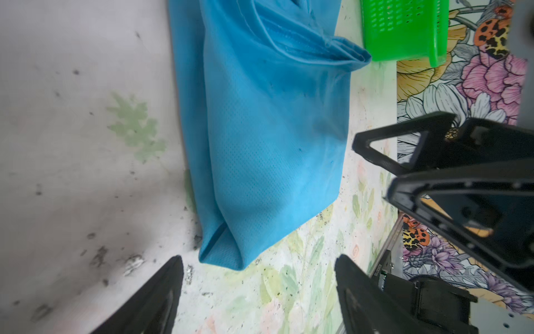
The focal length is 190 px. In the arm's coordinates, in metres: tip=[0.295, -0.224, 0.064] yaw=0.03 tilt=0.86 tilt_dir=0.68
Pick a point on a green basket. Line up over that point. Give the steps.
Green basket: at (405, 26)
Spot straight below the gripper: (225, 249)
Gap right in the image ≈ 0.286 m
Gap up in the image ≈ 0.241 m
Image right, in the arm's axes = (cos(yaw), sin(yaw)) = (cos(0.03), sin(0.03)) = (1.000, 0.030)
Image up, in the arm's axes = (-sin(yaw), cos(yaw)) = (-0.030, 1.000)
Move = gap right * image right + gap up * image up = 0.286 * (1.000, 0.030) + 0.241 * (-0.030, 1.000) = (0.279, 0.250) m
Target = tip + move = (0.295, -0.224) + (0.279, 0.250) = (0.574, 0.026) m
Length of the move = sqrt(0.279^2 + 0.250^2) = 0.375 m
Already lined up (within 0.02 m)? 0.375 >= 0.02, so no
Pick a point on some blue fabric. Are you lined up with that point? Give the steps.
Blue fabric: at (264, 65)
Spot straight below the gripper: (225, 249)
Gap right in the image ≈ 0.023 m
Gap up in the image ≈ 0.110 m
Image right, in the arm's axes = (cos(yaw), sin(yaw)) = (cos(0.03), sin(0.03)) = (1.000, 0.030)
Image up, in the arm's axes = (-sin(yaw), cos(yaw)) = (-0.030, 1.000)
Move = gap right * image right + gap up * image up = 0.023 * (1.000, 0.030) + 0.110 * (-0.030, 1.000) = (0.020, 0.111) m
Target = tip + move = (0.295, -0.224) + (0.020, 0.111) = (0.315, -0.113) m
Length of the move = sqrt(0.020^2 + 0.111^2) = 0.113 m
Lined up (within 0.02 m)? 0.113 >= 0.02, so no
